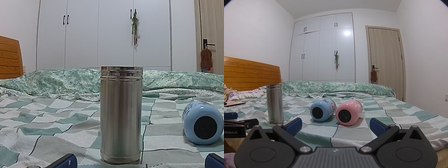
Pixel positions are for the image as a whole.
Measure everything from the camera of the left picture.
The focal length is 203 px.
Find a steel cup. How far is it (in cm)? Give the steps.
Position in the image: (121, 114)
Endpoints: (100, 114), (141, 115)
Apparent size = √((141 - 100)² + (115 - 114)²) = 41 px
Actual size ≈ 5.9 cm
Depth = focal length × actual size / apparent size = 203 × 5.9 / 41 = 29.2 cm
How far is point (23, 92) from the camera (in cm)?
112.4
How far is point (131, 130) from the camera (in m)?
0.286
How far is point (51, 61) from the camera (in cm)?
233.8
